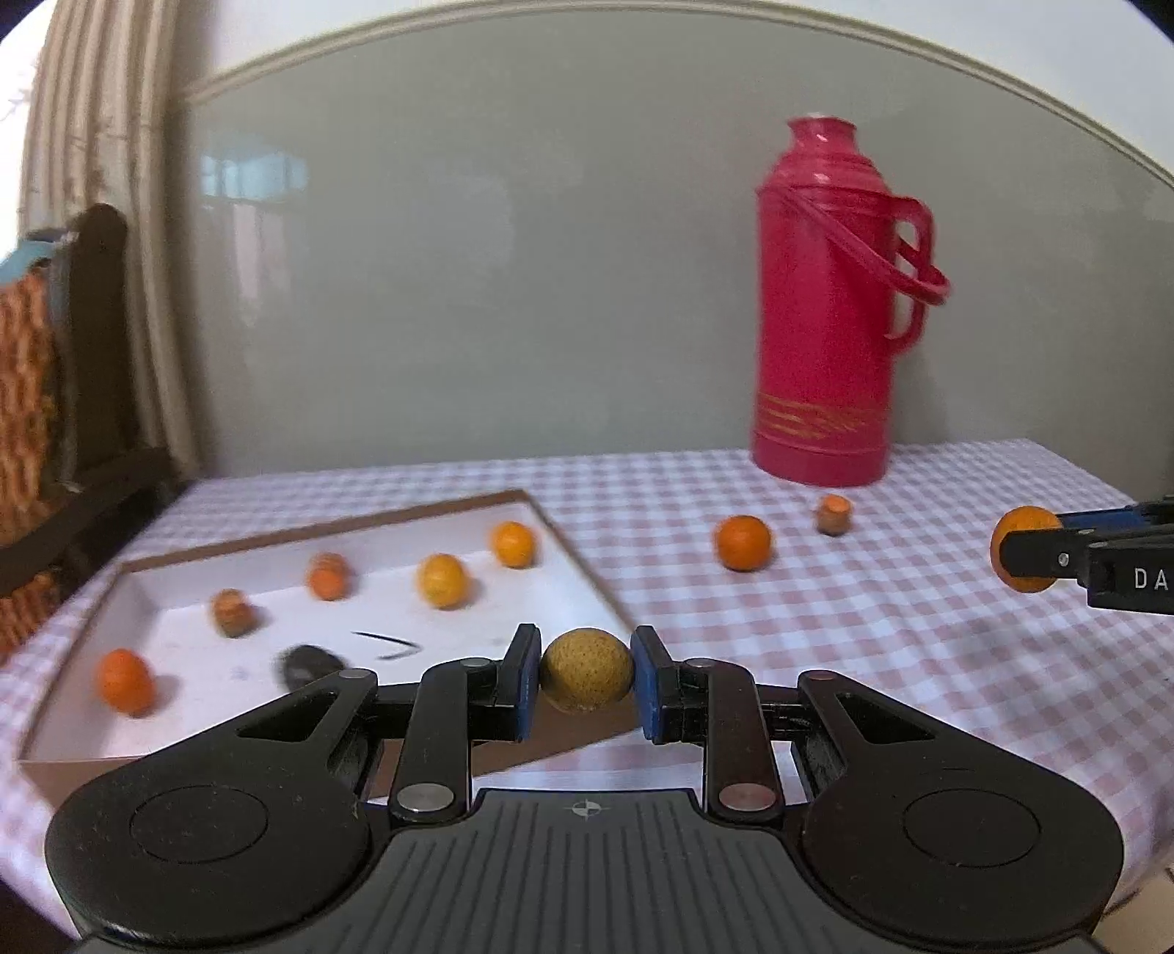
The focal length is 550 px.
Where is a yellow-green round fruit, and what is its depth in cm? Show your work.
Location: (585, 674)
Endpoints: (586, 628), (586, 712)
Apparent span = 712 - 628 = 84 px
True span ≈ 2.1 cm
Depth = focal length * true span / apparent span = 550 * 2.1 / 84 = 13.8 cm
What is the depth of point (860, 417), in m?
0.475
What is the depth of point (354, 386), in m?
0.607
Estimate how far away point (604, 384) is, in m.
0.610
